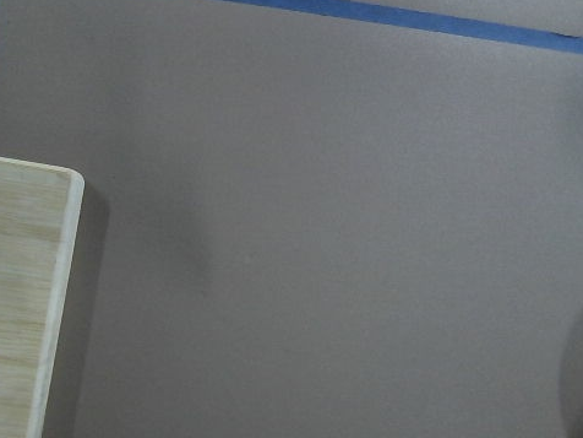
What distance separates the surface at <319, 318> from the camera in m?
approximately 0.295 m
How far apart are the surface at <464, 200> and the surface at <250, 329> in real space, point to point in m?
approximately 0.134 m
From where this photo was taken, how far away is the surface at <464, 200> in m?
approximately 0.309 m
Measure the surface at <285, 183> to the surface at <150, 166>, straight line. (Unit: m)
approximately 0.070 m
Work out how far the surface at <319, 318> is from the surface at <450, 158>. (Unit: m)
approximately 0.111 m
what is distance of the surface at <250, 329> to the camera
(Unit: m)
approximately 0.289 m
the depth at the surface at <150, 166> in m?
approximately 0.288 m
